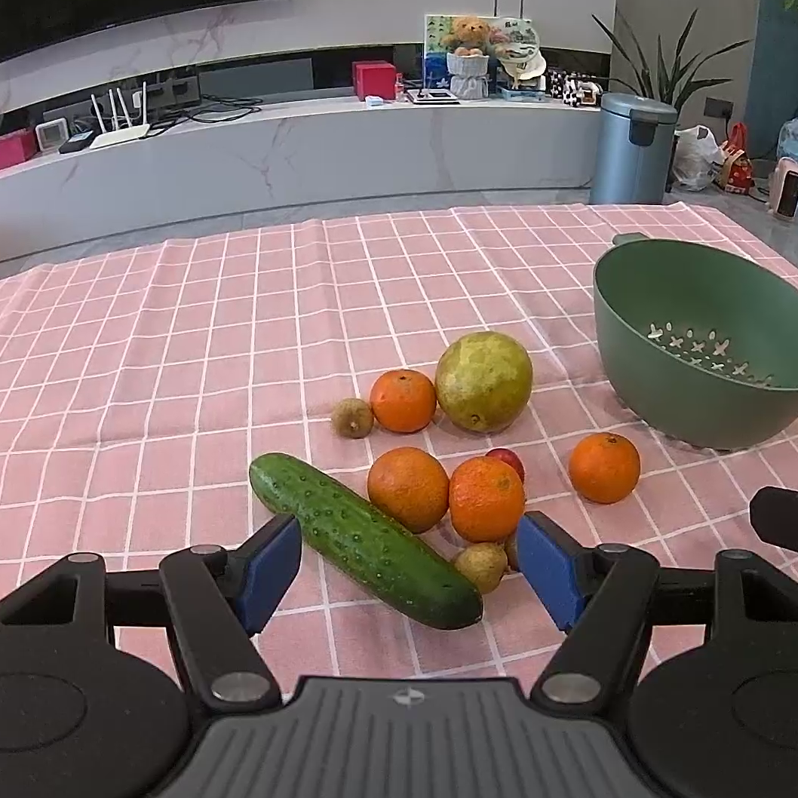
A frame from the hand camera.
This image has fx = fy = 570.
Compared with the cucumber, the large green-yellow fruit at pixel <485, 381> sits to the right in the photo.
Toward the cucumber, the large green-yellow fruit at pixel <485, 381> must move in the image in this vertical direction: down.
